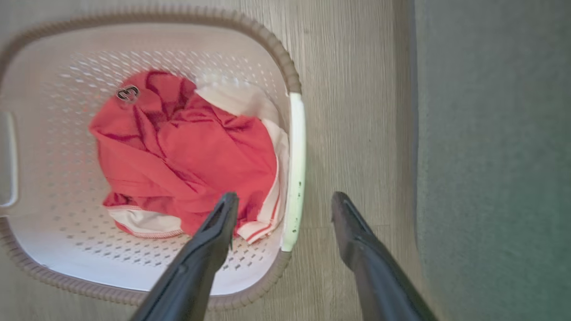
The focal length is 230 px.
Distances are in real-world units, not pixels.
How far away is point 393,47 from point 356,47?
0.046m

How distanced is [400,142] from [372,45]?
13.4 cm

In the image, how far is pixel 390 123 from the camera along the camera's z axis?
1.015ft

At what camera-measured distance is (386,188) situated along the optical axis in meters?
0.315

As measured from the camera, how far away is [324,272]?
1.069 ft

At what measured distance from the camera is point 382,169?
1.028 ft

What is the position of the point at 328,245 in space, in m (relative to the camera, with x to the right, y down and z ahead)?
(0.059, 0.118, 0.325)

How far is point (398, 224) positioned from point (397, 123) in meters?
0.136

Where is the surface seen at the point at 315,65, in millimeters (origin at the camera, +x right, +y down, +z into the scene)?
(40, -129, 316)

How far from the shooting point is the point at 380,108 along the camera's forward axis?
1.015 ft

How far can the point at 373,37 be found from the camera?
1.000 ft

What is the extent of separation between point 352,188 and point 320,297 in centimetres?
15.8

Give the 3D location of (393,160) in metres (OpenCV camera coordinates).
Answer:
(0.144, 0.000, 0.312)

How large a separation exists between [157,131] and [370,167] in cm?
27.2

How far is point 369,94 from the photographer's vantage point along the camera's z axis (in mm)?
310

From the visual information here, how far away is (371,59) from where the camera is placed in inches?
12.08

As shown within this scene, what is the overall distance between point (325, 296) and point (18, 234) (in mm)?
365

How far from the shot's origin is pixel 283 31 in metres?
0.318
